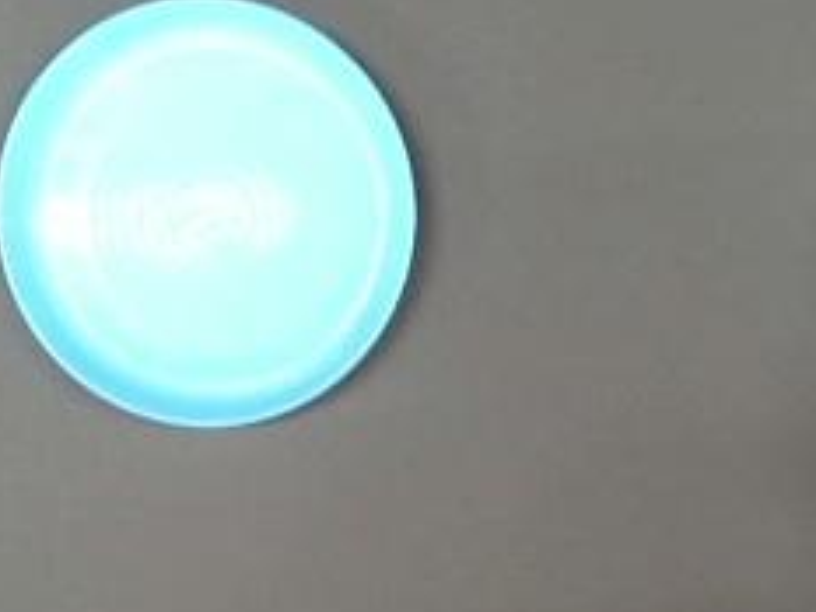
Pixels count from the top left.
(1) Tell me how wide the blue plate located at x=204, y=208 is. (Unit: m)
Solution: 0.186
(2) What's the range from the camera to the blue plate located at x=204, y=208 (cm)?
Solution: 60.2
